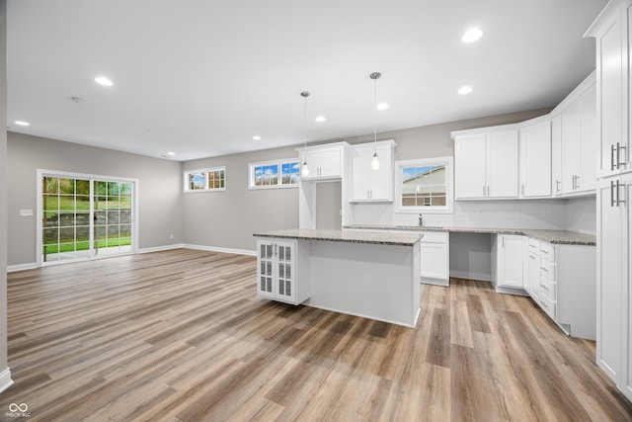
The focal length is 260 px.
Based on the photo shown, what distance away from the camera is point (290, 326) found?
9.05 feet

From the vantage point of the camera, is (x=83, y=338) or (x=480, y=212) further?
(x=480, y=212)

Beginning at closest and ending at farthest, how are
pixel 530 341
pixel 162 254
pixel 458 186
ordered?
pixel 530 341 < pixel 458 186 < pixel 162 254

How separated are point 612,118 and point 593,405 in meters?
1.88

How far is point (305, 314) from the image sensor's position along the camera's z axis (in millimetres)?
3078

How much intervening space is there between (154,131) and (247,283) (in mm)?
3670

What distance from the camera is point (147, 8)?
2023mm

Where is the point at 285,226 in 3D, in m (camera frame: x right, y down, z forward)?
(-0.76, 0.40, 6.44)

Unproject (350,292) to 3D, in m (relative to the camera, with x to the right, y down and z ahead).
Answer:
(0.41, 0.98, 3.09)

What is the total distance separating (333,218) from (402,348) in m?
3.30

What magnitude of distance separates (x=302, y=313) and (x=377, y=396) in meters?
1.50

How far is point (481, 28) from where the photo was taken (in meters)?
2.25

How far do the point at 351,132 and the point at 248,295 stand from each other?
12.0 feet

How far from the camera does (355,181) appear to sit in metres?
5.10

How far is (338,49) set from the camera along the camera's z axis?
2.56 meters

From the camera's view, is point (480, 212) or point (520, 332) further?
point (480, 212)

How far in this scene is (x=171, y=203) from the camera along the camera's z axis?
802cm

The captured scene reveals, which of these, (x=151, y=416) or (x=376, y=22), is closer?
(x=151, y=416)

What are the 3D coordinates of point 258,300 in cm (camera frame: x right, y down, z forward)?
(-79, 123, 351)

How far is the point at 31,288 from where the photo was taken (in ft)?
13.4

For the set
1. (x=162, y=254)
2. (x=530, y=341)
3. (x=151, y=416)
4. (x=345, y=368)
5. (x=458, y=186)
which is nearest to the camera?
(x=151, y=416)

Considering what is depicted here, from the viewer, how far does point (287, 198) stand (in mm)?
6406

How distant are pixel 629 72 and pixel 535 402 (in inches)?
84.5
